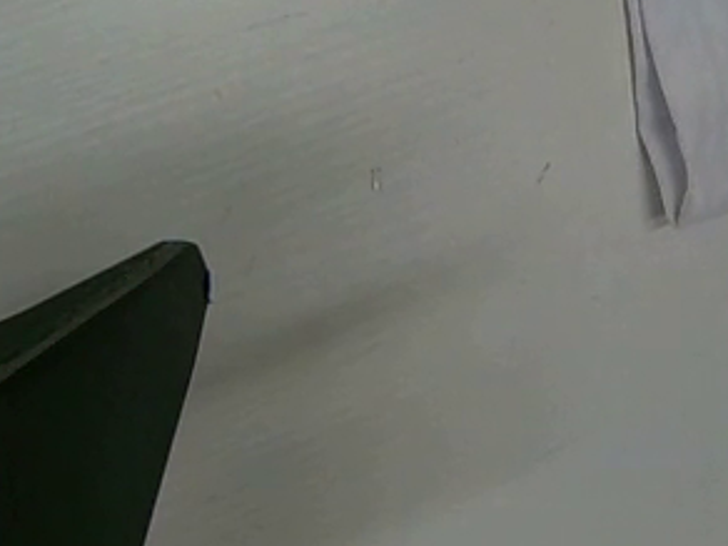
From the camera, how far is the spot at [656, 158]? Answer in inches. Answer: 11.7
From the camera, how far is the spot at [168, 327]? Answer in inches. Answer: 5.7
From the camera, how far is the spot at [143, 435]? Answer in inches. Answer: 5.3
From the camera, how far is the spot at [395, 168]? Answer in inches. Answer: 10.7
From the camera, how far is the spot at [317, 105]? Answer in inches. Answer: 10.2
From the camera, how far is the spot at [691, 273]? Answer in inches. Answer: 12.4
